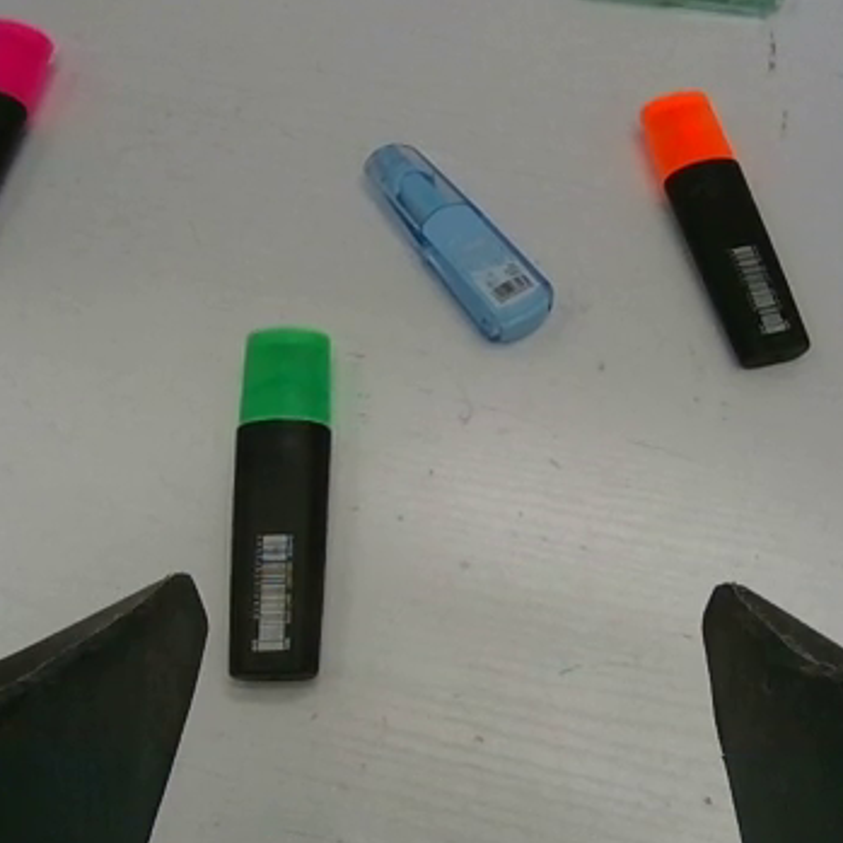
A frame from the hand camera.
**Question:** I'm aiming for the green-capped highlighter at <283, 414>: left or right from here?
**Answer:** left

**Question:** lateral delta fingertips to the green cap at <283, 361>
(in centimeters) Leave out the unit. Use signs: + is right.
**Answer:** -5.6

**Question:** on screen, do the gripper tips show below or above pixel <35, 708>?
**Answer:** above

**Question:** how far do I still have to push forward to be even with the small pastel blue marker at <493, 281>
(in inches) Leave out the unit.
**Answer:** 6.3

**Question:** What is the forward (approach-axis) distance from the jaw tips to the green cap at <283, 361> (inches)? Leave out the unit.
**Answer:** 5.0

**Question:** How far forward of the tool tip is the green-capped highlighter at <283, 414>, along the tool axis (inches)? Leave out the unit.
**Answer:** 4.3

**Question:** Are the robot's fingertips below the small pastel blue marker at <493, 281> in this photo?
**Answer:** yes

